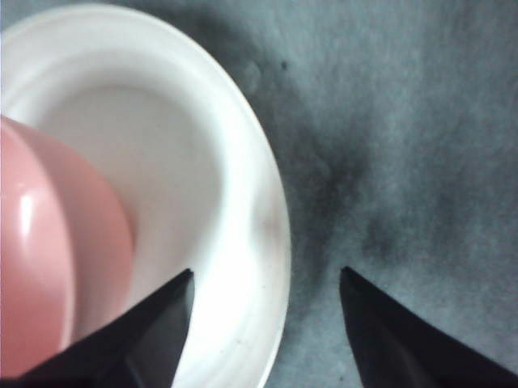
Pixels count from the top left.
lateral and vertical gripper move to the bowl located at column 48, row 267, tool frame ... 109 millimetres left / 30 millimetres down
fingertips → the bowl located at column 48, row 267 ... 126 millimetres
